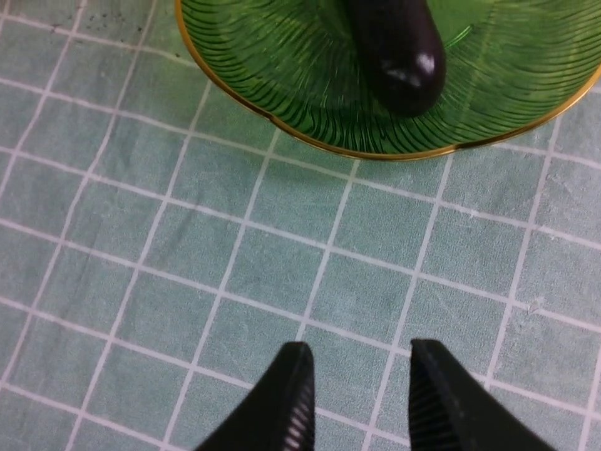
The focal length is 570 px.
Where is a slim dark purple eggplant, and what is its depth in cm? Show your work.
Pixel: (394, 29)
Edge pixels: (360, 63), (440, 40)
Size in pixels = sqrt((440 - 360)**2 + (63 - 40)**2) = 83 px
Physical size ~ 4.3 cm
Depth = focal length * physical size / size in pixels = 570 * 4.3 / 83 = 29.5 cm
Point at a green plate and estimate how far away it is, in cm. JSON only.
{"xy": [530, 47], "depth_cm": 30.8}
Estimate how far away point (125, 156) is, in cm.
32.0
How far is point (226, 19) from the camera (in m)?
0.32
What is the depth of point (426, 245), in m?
0.29
